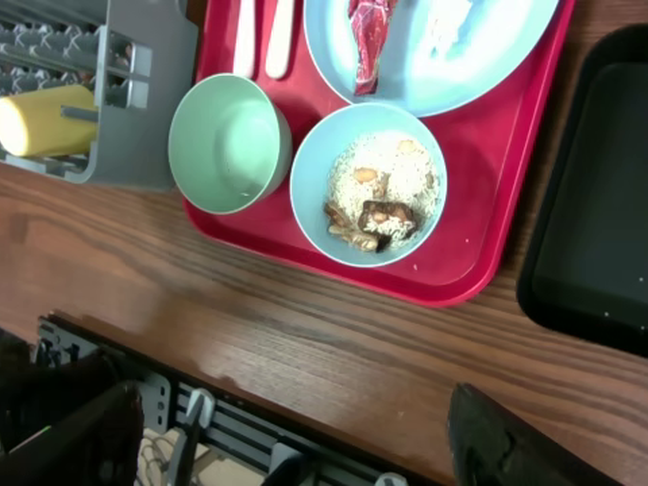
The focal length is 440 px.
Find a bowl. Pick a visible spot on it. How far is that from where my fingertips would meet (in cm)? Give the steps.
Where the fingertips would meet: pixel (293, 402), depth ≈ 9.5 cm
Bowl: pixel (362, 119), depth ≈ 33.6 cm
Ahead = object depth - fingertip depth = 33.6 - 9.5 = 24.1 cm
Right of the fingertips ≈ 5.2 cm
Down from the fingertips ≈ -12.8 cm
Straight-line distance = √(ahead² + right² + down²) = √(24.1² + 5.2² + (-12.8)²) = 27.8 cm
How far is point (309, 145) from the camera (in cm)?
34.2
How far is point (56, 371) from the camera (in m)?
0.42
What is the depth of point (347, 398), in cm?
39.4
